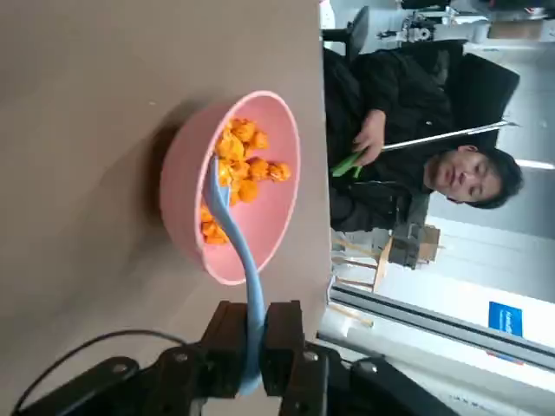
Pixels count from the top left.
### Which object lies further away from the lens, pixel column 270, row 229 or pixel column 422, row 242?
Pixel column 422, row 242.

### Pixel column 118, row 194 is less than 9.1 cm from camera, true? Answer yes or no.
No.

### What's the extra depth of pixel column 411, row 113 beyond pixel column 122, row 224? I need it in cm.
83.1 cm.

